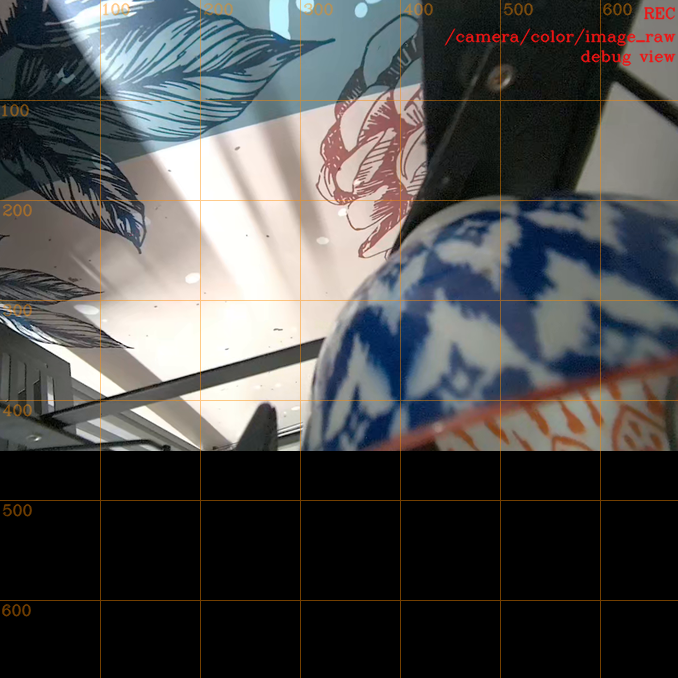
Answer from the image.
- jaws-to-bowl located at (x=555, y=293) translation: Right by 3.1 centimeters, up by 5.4 centimeters, back by 2.1 centimeters.
